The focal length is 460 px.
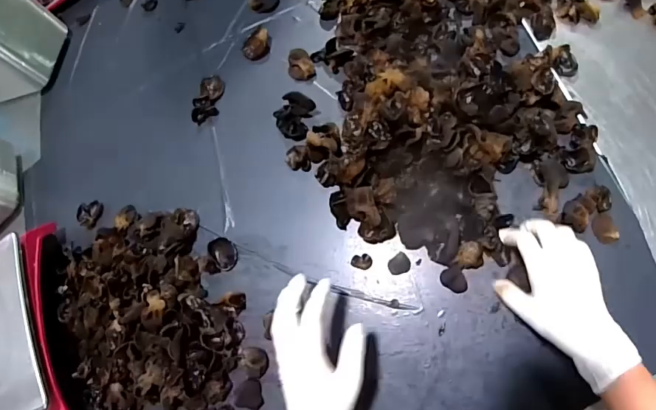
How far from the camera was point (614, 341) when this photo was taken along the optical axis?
0.318m

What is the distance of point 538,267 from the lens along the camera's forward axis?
375 mm

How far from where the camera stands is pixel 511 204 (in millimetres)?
448

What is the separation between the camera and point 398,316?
17.60 inches

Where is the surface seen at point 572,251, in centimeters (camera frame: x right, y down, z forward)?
(22.5, 4.0, 37.5)

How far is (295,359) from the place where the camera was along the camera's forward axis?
0.392 meters

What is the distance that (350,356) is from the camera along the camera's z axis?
0.383 metres

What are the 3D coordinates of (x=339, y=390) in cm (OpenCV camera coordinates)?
(0.6, 15.9, 36.8)

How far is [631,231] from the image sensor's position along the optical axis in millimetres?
408

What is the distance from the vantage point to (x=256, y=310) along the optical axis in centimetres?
48.0

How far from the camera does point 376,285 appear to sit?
0.460 meters

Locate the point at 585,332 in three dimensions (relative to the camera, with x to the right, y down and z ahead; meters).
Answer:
(0.217, 0.107, 0.330)
